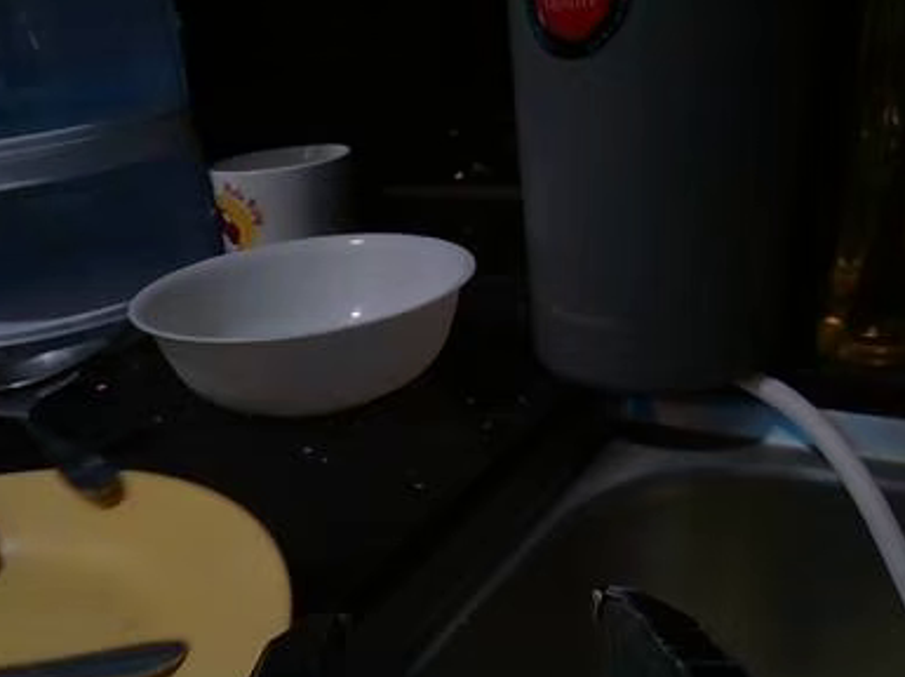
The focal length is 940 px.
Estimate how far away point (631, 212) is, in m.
0.365
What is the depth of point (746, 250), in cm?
36.9
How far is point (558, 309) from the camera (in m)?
0.408
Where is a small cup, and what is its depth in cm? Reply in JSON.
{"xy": [278, 193], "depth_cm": 52.2}
